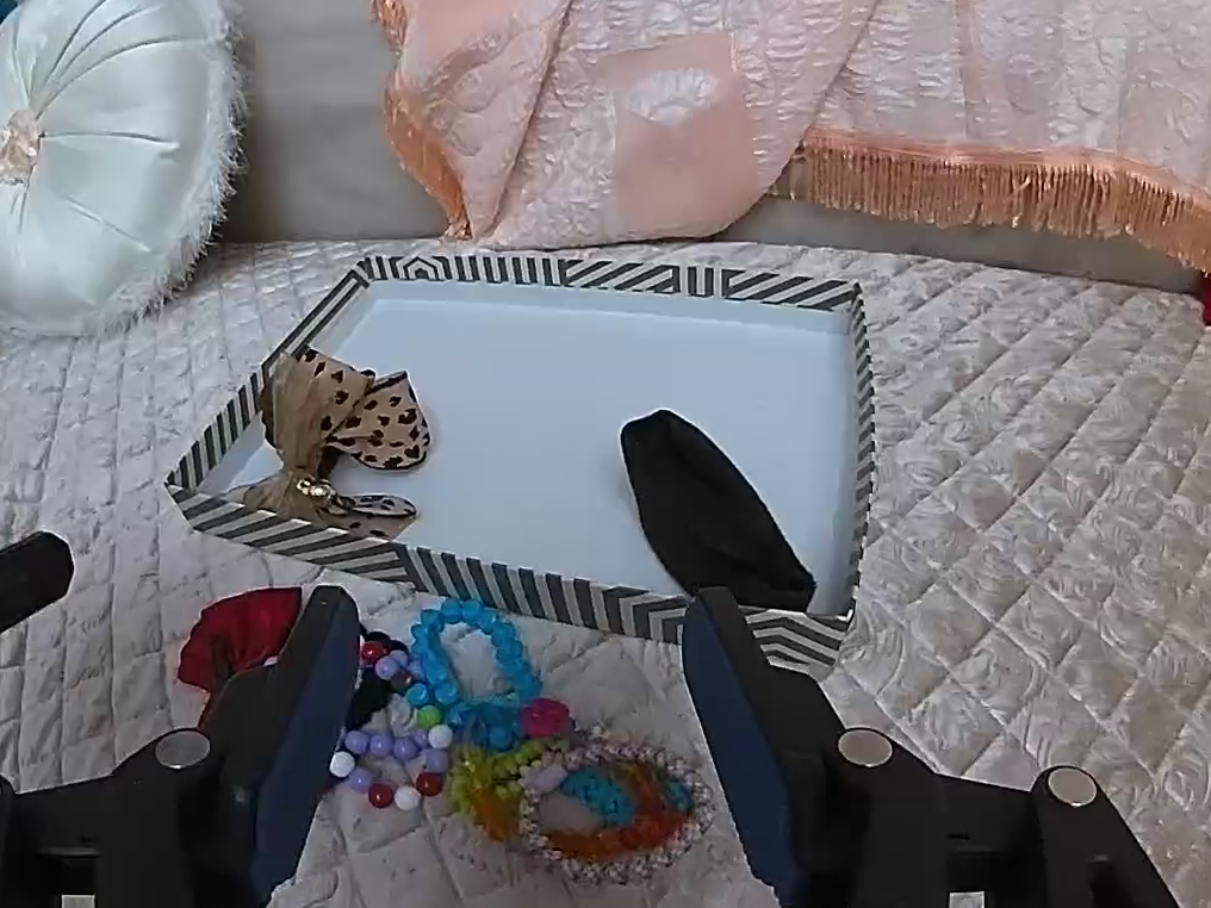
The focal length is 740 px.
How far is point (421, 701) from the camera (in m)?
0.261
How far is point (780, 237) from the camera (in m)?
0.496
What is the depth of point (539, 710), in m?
0.251
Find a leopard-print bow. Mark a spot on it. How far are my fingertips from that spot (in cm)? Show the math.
Where the fingertips would meet: pixel (515, 622), depth ≈ 12.9 cm
Leopard-print bow: pixel (327, 409), depth ≈ 33.4 cm
Ahead = object depth - fingertip depth = 33.4 - 12.9 = 20.5 cm
Right of the fingertips ≈ -8.5 cm
Down from the fingertips ≈ -4.1 cm
Distance = sqrt(ahead^2 + right^2 + down^2) = sqrt(20.5^2 + (-8.5)^2 + (-4.1)^2) = 22.6 cm
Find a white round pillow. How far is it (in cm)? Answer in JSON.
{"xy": [101, 103], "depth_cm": 51.2}
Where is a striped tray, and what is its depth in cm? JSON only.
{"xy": [526, 377], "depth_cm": 42.1}
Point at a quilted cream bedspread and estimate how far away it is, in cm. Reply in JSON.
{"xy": [1109, 571], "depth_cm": 24.7}
